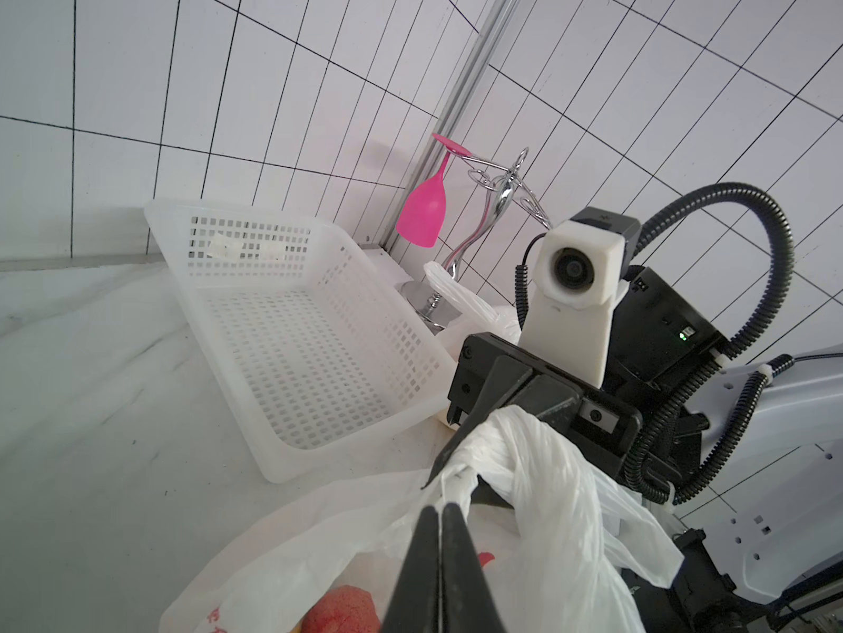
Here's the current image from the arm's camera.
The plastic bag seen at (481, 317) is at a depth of nineteen inches.
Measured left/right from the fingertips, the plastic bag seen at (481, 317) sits three inches right.
